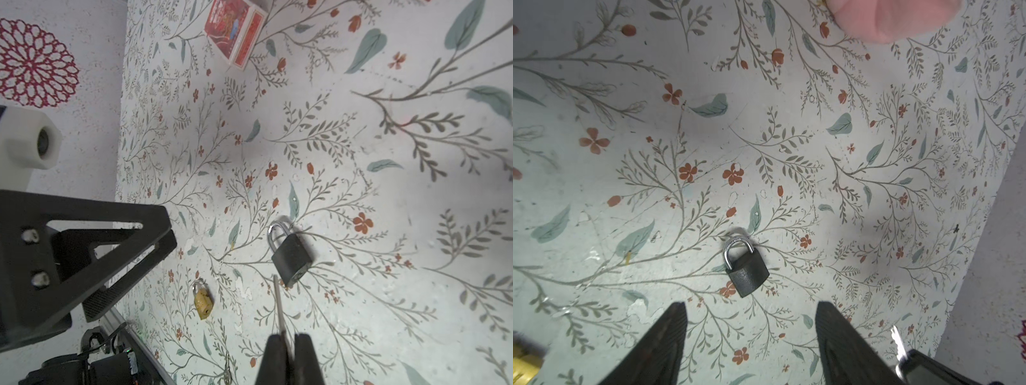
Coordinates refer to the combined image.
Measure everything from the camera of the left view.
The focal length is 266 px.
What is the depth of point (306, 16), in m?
0.231
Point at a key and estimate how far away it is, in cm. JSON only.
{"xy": [278, 307], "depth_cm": 22.5}
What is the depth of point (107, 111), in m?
0.693
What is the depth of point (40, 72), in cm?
60.1
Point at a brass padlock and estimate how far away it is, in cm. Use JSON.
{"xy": [203, 298], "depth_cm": 31.3}
